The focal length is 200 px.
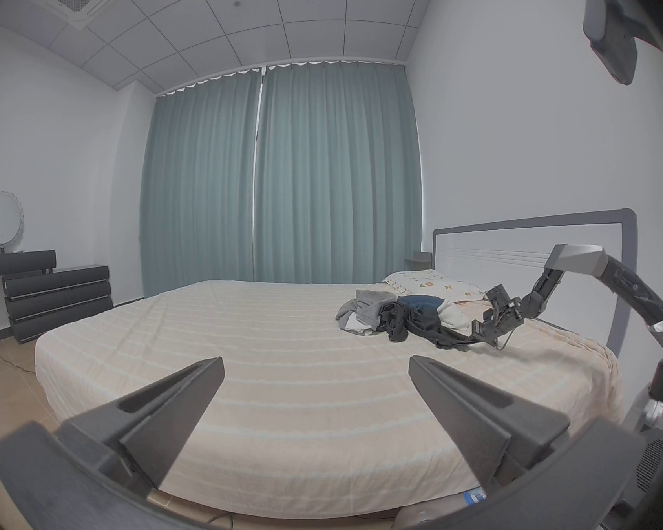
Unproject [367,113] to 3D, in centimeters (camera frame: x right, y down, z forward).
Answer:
(40.5, -160.4, 184.1)

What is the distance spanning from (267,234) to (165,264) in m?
1.365

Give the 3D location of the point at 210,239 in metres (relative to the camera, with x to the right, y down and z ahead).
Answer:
(-1.288, -0.272, 1.946)

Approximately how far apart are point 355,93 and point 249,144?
50.93 inches

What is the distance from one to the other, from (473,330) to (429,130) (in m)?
1.871

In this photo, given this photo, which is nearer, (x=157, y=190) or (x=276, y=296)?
(x=276, y=296)

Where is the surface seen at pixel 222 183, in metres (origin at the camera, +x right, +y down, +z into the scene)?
(-1.146, -0.872, 1.890)

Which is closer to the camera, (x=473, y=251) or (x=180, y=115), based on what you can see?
(x=473, y=251)

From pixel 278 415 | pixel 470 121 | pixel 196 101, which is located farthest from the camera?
pixel 196 101

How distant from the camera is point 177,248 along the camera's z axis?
1.954 metres

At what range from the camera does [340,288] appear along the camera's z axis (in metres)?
1.537

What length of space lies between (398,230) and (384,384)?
1760mm

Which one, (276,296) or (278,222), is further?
(278,222)

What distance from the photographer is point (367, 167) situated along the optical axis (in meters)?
1.903

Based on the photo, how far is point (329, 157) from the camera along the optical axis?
1.884 meters

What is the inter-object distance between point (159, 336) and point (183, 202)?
1.982m

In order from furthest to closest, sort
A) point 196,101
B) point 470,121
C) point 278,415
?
point 196,101 > point 470,121 > point 278,415

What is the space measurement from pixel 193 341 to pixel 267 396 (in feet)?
1.216

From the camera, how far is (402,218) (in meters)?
1.974

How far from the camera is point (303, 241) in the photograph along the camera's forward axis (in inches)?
77.44

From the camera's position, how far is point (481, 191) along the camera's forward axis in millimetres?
1055

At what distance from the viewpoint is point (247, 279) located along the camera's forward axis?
1.984 meters

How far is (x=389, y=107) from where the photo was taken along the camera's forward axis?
6.001ft
